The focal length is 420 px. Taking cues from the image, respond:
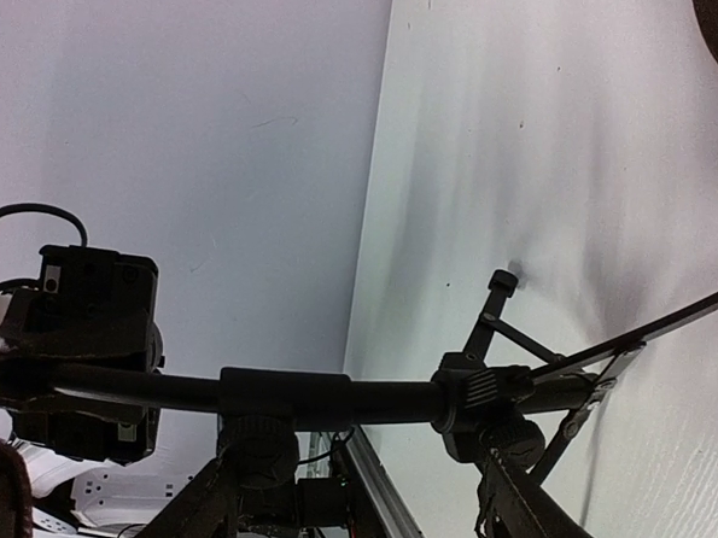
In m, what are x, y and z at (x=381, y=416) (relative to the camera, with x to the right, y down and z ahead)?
(0.007, 0.045, 0.121)

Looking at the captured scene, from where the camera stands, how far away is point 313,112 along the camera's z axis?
553 millimetres

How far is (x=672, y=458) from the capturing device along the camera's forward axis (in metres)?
0.120

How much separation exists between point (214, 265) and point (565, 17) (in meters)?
0.501

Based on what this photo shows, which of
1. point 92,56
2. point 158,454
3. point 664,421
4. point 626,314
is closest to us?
point 664,421

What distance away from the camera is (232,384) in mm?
112

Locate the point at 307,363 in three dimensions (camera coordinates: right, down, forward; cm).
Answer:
(-7.7, 14.1, 60.4)

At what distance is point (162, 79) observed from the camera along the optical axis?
0.491m

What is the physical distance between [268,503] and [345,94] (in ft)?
1.750

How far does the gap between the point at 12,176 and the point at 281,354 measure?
0.491 metres

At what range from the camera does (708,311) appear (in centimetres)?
11.7

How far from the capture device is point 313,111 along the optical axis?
1.813ft

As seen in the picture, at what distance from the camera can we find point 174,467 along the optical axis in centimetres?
58.2

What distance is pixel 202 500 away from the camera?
0.072m

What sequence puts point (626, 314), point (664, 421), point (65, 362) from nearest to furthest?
1. point (65, 362)
2. point (664, 421)
3. point (626, 314)

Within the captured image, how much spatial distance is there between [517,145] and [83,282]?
26.2 centimetres

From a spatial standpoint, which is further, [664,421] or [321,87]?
[321,87]

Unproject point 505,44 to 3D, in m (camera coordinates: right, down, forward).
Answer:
(0.107, -0.165, 0.261)

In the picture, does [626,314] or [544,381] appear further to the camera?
[626,314]

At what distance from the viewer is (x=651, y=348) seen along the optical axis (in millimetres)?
142

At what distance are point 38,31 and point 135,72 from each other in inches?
7.75

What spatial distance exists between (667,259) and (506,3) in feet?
0.759
